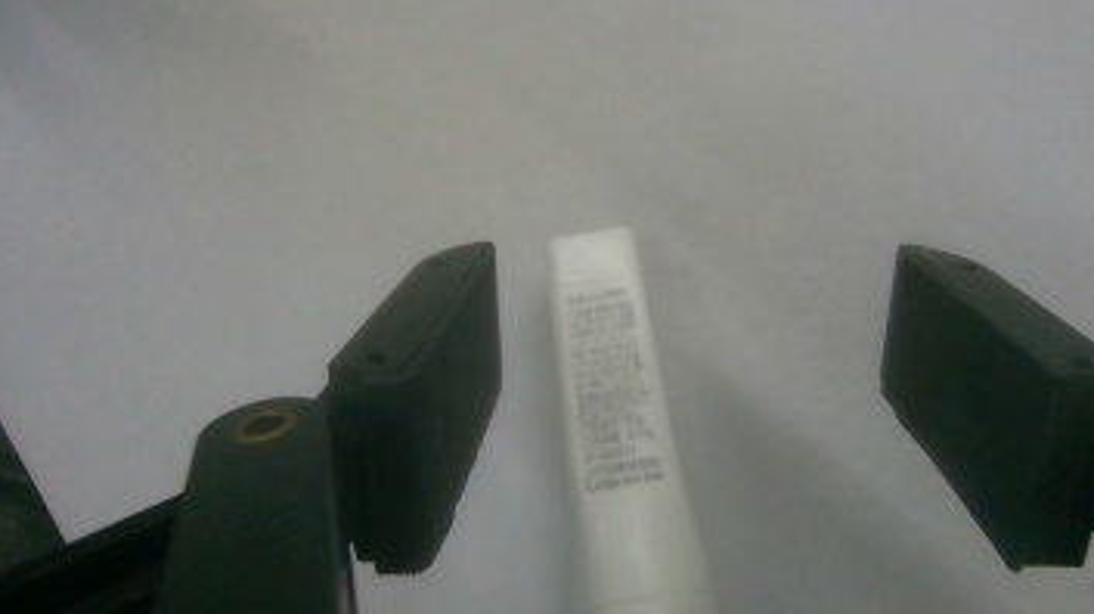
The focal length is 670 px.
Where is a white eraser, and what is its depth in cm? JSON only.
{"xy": [624, 413], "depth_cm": 12.0}
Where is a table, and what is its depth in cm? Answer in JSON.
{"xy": [909, 57], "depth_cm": 18.7}
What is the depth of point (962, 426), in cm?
8.1
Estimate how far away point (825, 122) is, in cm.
17.8
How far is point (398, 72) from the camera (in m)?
0.195
